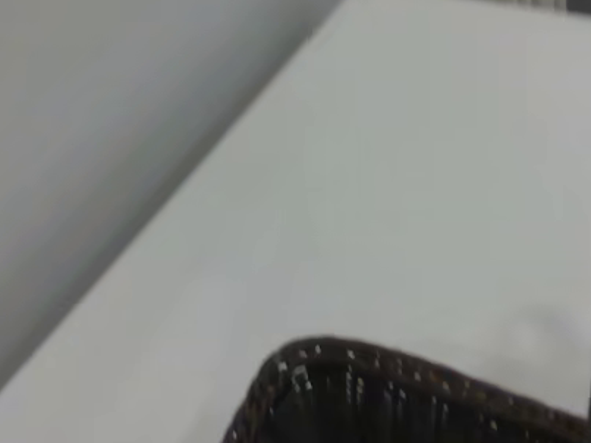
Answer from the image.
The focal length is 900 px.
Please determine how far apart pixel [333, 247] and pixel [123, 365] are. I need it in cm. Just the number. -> 18.8
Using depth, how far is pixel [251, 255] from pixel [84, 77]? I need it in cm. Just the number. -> 19.8
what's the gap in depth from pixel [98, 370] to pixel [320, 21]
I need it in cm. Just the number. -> 30.0
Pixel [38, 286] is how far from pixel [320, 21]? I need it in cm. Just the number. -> 44.0
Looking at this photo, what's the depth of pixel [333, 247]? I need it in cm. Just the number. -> 73.0
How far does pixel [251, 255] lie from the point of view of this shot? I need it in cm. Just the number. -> 74.6
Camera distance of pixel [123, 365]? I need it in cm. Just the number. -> 69.8
